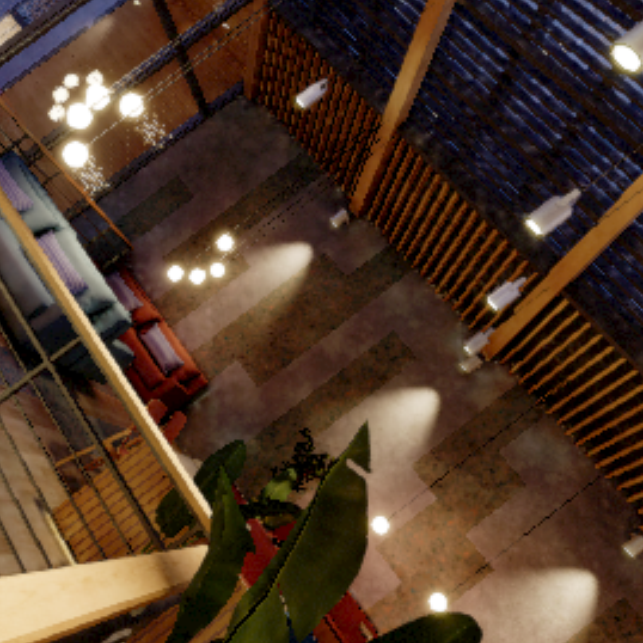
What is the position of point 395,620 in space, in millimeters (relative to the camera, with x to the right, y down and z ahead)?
(769, 3584, 10451)

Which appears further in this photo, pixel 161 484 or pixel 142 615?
pixel 161 484

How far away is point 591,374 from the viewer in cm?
1005

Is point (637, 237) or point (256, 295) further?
point (256, 295)

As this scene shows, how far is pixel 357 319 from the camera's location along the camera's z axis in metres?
11.3

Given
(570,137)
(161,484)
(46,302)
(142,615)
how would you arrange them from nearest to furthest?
(142,615)
(161,484)
(46,302)
(570,137)

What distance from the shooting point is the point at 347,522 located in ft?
5.20

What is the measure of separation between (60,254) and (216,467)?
3.33 metres

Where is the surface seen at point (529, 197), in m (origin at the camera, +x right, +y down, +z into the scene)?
(2.20, -1.44, 8.91)

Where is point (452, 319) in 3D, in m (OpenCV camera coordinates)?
(1.70, -0.12, 11.25)

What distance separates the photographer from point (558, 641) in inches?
407

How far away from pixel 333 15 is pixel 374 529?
20.8 feet

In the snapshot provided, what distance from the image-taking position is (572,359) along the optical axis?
982cm

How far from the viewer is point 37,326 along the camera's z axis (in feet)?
20.4

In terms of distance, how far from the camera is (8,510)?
4242mm

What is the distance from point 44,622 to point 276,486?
6274 millimetres

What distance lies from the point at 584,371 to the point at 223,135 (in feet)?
20.2

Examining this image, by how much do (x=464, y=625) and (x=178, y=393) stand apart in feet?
29.0

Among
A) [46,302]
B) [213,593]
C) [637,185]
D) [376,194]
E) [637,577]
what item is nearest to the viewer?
[213,593]

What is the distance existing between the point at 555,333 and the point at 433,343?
1.85 m

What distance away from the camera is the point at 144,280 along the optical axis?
1160 centimetres

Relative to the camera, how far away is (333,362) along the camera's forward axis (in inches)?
440

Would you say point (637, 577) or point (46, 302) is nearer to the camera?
point (46, 302)
